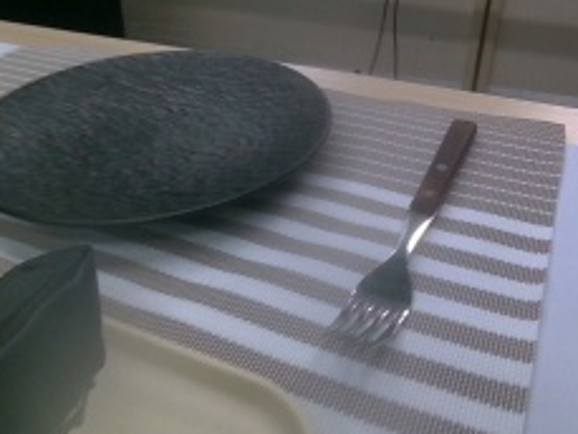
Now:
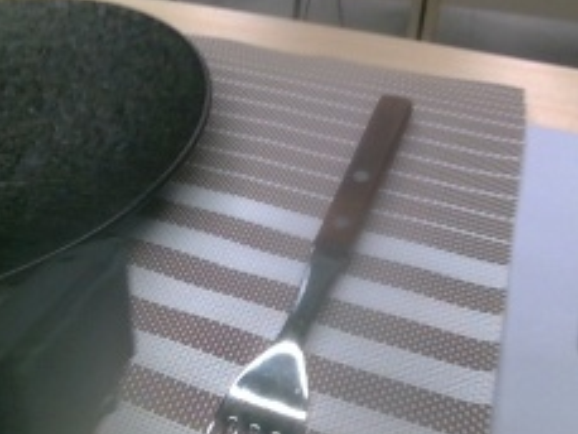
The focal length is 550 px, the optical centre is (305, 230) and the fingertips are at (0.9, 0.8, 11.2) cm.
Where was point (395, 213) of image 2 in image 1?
[466, 194]
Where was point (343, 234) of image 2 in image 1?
[432, 200]
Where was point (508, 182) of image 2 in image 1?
[552, 178]
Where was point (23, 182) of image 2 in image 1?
[199, 165]
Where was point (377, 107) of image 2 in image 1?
[450, 127]
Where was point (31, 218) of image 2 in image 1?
[208, 183]
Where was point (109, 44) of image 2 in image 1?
[248, 82]
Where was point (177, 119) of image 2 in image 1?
[307, 127]
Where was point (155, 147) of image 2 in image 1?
[293, 144]
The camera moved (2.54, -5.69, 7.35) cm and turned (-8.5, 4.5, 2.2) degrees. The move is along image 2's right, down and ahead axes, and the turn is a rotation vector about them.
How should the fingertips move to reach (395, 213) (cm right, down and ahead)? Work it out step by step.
Same point in image 1: (466, 194)
Lens distortion: small
Corrected for the turn = (466, 194) rotated by (8.5, -4.5, -2.2) degrees = (420, 107)
Shift in y = 107 - 213 = -106 px
Pixels from centre = 107 - 230 = -123 px
Depth = (focal length * move down - pixels from centre * move ahead) / shift = (550 * (-5.69) - (-123) * 7.35) / (-106) = (-3129.5 - (-904.05)) / (-106) = -2225.45 / (-106) = 21.0 cm
Right of the camera = (x - centre x) * depth / focal length = (395 - 305) * 21.0 / 550 = 3.4 cm
Down from the camera = (y - centre y) * depth / focal length = (213 - 230) * 21.0 / 550 = -0.6 cm
Offset = (right, down, depth) - fingertips = (3.4, -0.6, 21.0) - (0.9, 0.8, 11.2) = (2.5, -1.4, 9.8) cm
Is that point where the fingertips would close? no
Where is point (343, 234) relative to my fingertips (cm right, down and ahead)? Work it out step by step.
Same point in image 1: (432, 200)
Lens distortion: small
Corrected for the turn = (432, 200) rotated by (8.5, -4.5, -2.2) degrees = (386, 114)
Shift in y = 114 - 234 = -120 px
Pixels from centre = 114 - 230 = -116 px
Depth = (focal length * move down - pixels from centre * move ahead) / shift = (550 * (-5.69) - (-116) * 7.35) / (-120) = (-3129.5 - (-852.6)) / (-120) = -2276.9 / (-120) = 19.0 cm
Right of the camera = (x - centre x) * depth / focal length = (343 - 305) * 19.0 / 550 = 1.3 cm
Down from the camera = (y - centre y) * depth / focal length = (234 - 230) * 19.0 / 550 = 0.1 cm
Offset = (right, down, depth) - fingertips = (1.3, 0.1, 19.0) - (0.9, 0.8, 11.2) = (0.4, -0.7, 7.8) cm
Is that point where the fingertips would close? no
